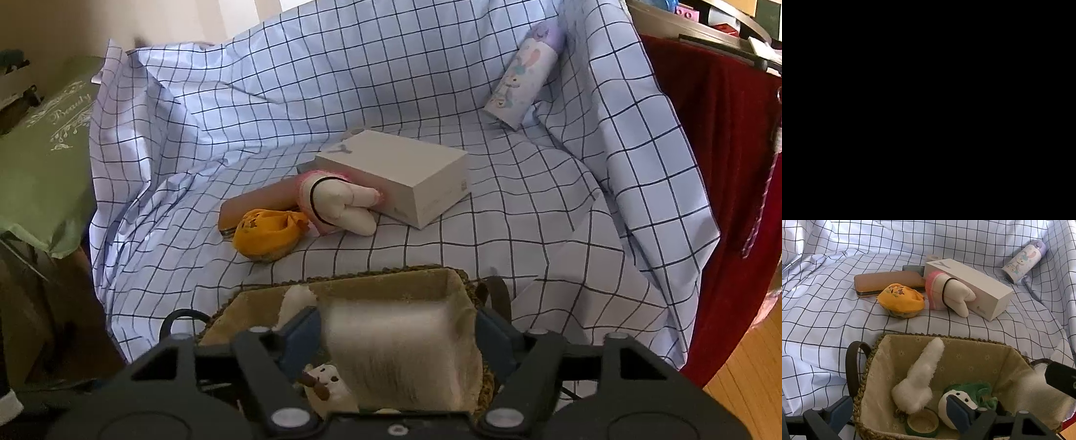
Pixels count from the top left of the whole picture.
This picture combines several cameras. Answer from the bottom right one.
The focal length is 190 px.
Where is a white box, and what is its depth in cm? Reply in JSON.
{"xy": [975, 283], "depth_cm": 31.8}
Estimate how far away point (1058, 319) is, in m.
0.333
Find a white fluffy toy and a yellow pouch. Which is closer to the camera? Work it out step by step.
White fluffy toy: pixel (920, 382), depth ≈ 24.2 cm
Yellow pouch: pixel (900, 301), depth ≈ 28.1 cm
Compare the depths: 24.2 < 28.1
Answer: white fluffy toy
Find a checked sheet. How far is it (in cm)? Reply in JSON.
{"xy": [810, 316], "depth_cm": 32.0}
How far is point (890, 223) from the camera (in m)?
0.478
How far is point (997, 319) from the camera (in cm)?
33.2
